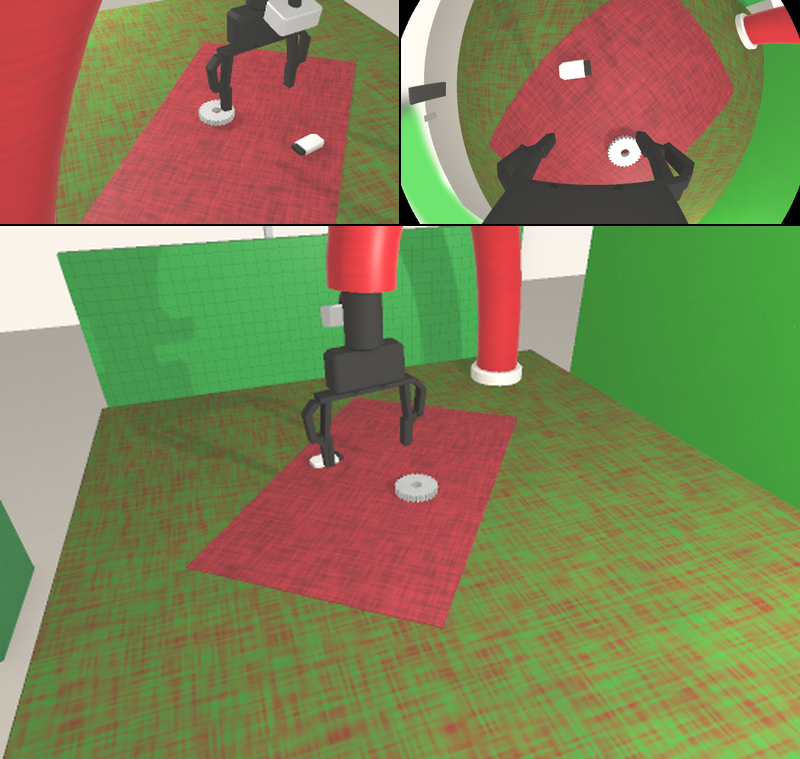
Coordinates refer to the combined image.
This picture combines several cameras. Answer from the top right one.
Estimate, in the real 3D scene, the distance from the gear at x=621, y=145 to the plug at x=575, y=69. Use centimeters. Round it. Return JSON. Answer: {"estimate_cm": 13}
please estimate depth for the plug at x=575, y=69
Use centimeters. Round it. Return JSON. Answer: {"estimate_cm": 16}
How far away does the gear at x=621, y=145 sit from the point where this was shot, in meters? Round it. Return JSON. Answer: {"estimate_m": 0.19}
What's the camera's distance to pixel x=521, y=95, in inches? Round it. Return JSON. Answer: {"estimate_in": 7}
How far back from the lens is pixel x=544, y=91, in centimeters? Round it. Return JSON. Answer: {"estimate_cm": 18}
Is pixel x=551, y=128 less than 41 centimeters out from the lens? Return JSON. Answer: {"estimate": true}
